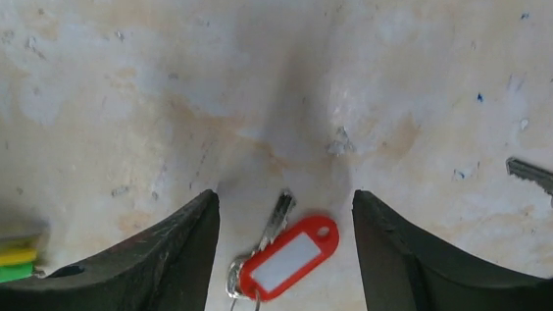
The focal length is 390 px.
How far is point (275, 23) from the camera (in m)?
0.14
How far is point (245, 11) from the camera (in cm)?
13.5
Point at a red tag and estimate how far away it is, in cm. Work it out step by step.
Position in the image: (301, 248)
Opposite edges: (243, 293), (334, 223)
Apparent size = √((334 − 243)² + (293 − 223)²) = 115 px
Physical size ≈ 5.0 cm
Depth = focal length × physical size ÷ apparent size = 390 × 5.0 ÷ 115 = 17.0 cm
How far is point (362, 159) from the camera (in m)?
0.16
